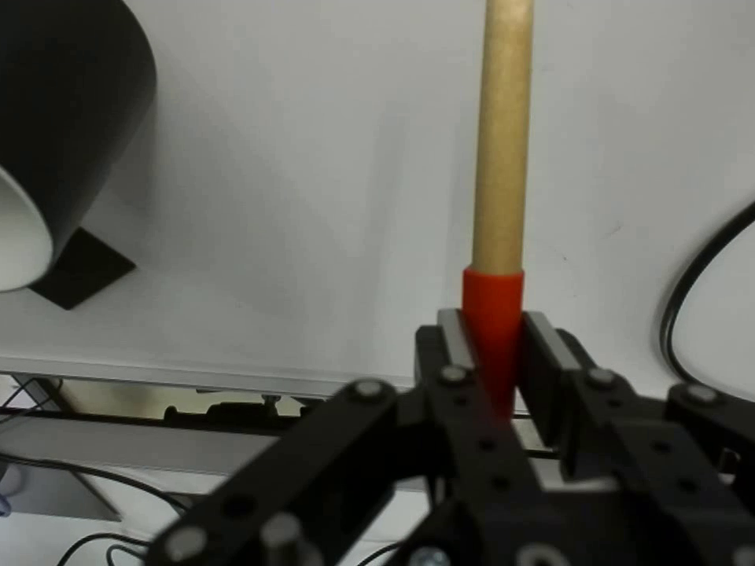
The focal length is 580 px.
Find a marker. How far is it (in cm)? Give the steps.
Location: (499, 207)
Endpoints: (474, 206), (524, 209)
Span in pixels = √((524 − 474)² + (209 − 206)²) = 50 px
Actual span ≈ 1.3 cm
Depth = focal length × actual span ÷ span in pixels = 580 × 1.3 ÷ 50 = 15.1 cm
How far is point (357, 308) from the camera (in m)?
0.359
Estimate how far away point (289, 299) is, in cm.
35.9
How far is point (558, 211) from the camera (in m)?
0.294
